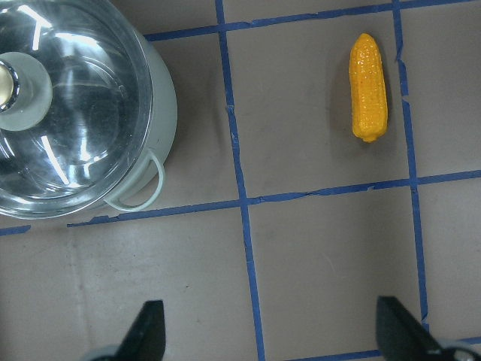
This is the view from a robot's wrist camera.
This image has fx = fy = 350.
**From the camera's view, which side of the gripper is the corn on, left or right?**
right

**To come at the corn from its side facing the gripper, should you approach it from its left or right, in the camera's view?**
left

